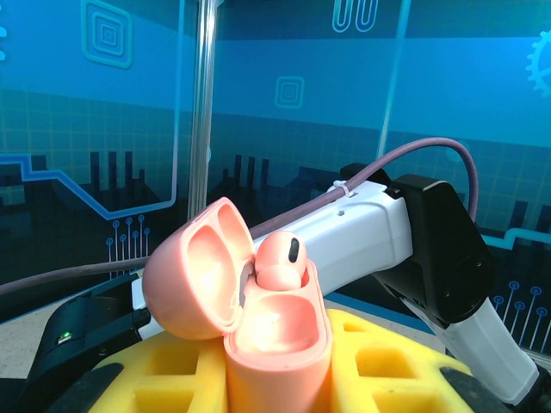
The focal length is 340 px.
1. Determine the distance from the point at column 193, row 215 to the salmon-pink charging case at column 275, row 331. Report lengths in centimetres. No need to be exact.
96
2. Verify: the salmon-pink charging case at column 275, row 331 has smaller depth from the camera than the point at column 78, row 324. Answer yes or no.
Yes
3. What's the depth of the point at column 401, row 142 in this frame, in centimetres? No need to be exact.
73
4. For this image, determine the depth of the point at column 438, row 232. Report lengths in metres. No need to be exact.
0.22
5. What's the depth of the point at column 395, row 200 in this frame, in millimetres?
217
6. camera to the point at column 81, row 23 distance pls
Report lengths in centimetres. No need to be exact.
63
